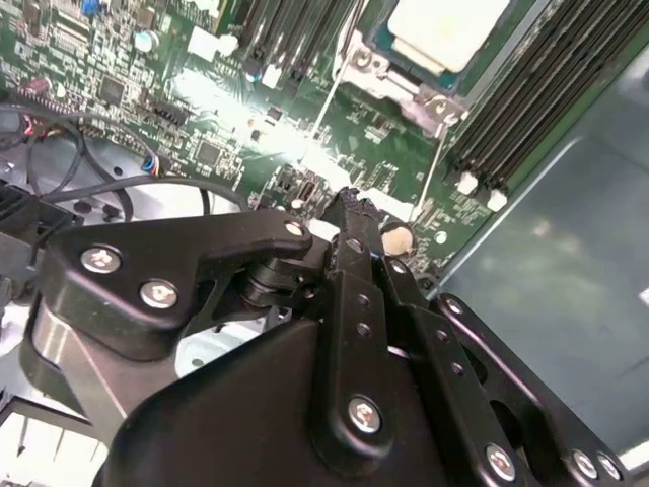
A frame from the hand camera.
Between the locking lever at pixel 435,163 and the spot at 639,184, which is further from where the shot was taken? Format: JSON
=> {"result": "locking lever at pixel 435,163"}
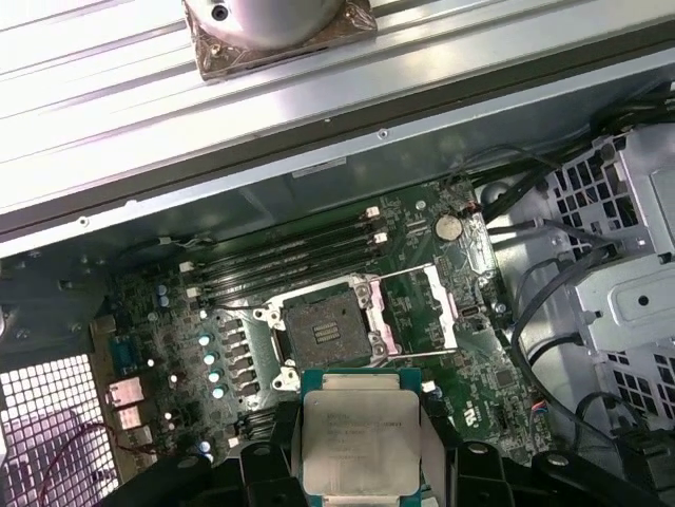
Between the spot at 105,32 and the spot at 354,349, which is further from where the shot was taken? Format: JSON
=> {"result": "spot at 105,32"}
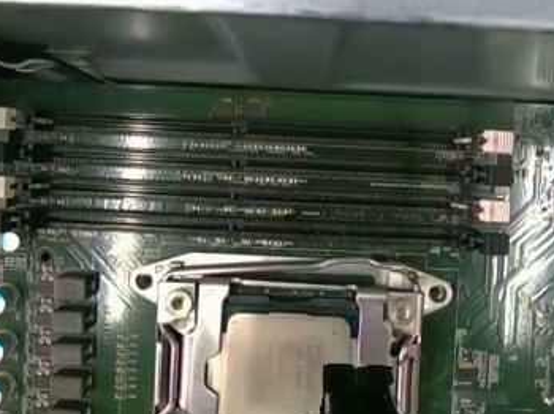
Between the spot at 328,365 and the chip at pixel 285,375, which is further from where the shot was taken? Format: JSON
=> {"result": "chip at pixel 285,375"}
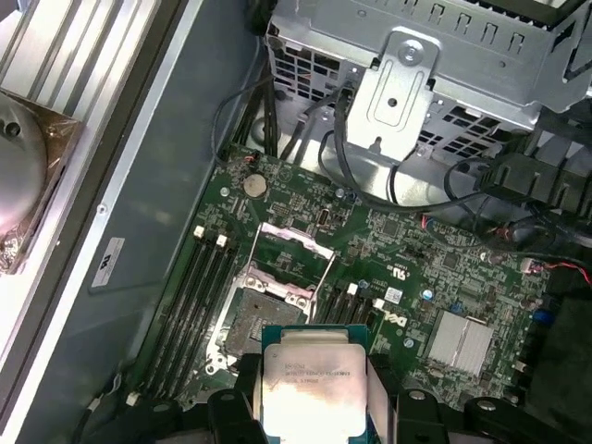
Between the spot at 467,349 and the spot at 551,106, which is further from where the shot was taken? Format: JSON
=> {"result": "spot at 467,349"}
